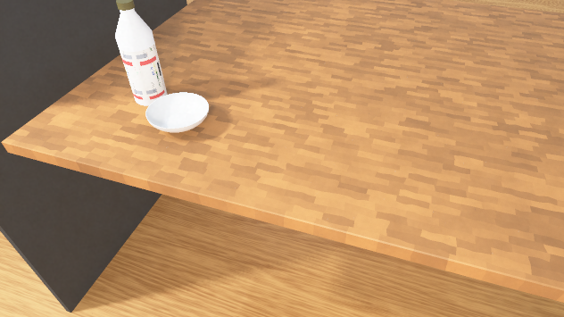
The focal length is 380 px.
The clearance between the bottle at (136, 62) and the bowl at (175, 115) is 3 cm.
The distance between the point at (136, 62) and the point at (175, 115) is 12 cm.
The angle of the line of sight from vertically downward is 47 degrees.
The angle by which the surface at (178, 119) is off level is 0 degrees.
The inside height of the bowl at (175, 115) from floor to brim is 3 cm.
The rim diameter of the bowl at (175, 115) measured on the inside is 12 cm.
